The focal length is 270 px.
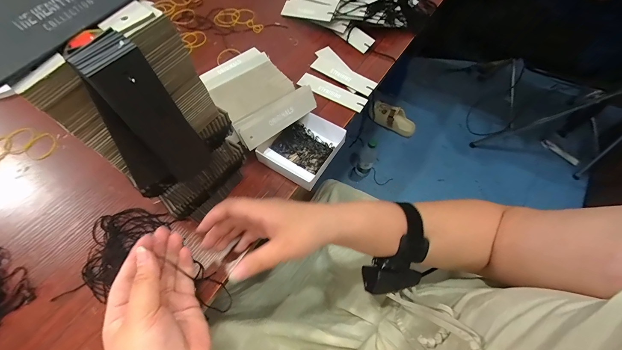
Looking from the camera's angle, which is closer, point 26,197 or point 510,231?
point 510,231

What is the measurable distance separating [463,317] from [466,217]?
0.421 ft

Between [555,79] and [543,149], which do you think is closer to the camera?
[555,79]

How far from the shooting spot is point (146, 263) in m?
0.238

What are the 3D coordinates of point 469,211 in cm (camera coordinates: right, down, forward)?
(19.5, 4.5, 33.7)

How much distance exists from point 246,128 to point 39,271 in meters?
0.315

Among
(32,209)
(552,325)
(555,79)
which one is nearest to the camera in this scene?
(552,325)

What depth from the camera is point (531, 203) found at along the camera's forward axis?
1.235m

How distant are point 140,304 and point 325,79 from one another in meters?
0.428

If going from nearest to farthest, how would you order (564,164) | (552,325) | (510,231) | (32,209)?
(552,325) → (510,231) → (32,209) → (564,164)

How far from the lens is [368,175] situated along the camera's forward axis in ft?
4.042

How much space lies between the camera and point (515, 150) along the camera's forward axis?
49.18 inches

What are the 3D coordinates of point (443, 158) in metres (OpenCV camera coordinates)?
(0.642, -0.082, 1.327)

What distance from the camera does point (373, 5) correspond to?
0.553 metres

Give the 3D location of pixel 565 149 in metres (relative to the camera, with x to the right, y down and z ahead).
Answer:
(1.176, -0.119, 1.267)

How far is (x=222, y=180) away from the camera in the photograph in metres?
0.357

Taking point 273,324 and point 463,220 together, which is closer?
point 463,220

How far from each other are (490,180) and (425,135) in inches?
13.78

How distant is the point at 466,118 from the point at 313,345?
1.271m

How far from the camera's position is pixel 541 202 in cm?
120.6

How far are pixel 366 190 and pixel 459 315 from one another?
1.015 meters

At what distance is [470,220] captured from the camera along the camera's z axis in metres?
0.332

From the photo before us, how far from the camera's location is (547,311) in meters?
0.200
